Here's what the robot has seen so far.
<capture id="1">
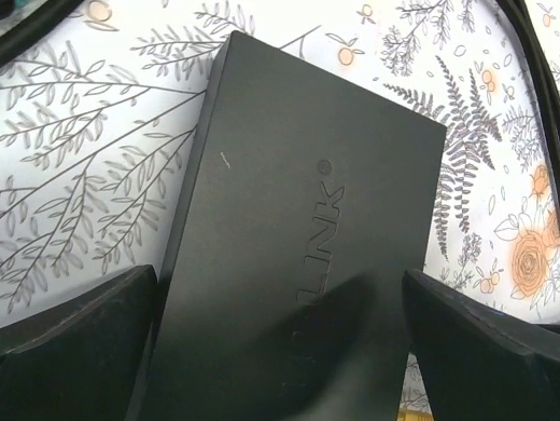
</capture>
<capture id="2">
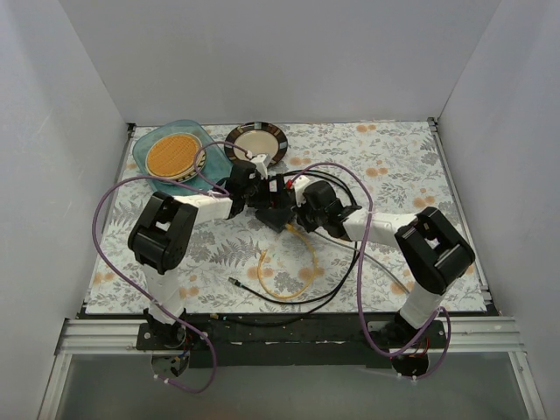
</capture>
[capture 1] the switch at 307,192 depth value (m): 0.15
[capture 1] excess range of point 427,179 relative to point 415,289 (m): 0.04
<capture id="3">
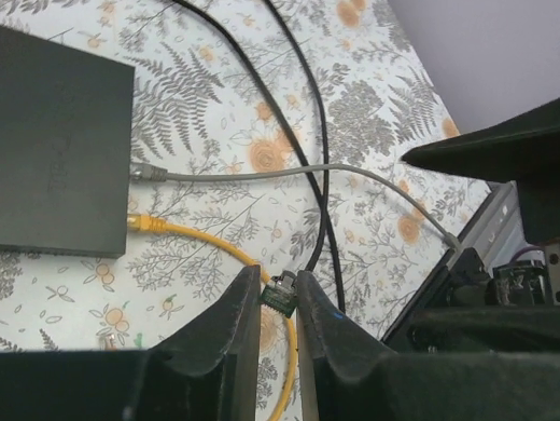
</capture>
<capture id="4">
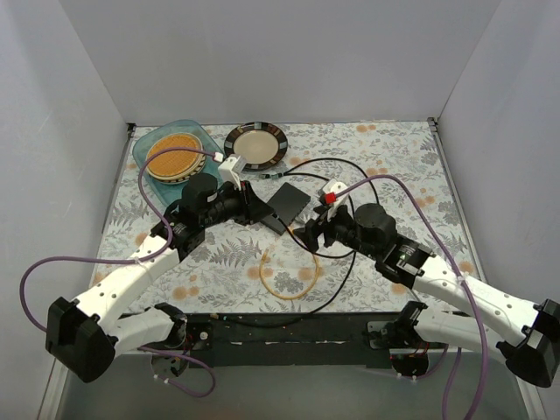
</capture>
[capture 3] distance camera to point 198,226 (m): 0.38
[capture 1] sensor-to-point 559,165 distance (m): 0.28
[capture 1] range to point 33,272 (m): 0.14
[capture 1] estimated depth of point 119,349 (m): 0.12
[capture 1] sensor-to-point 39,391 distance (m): 0.08
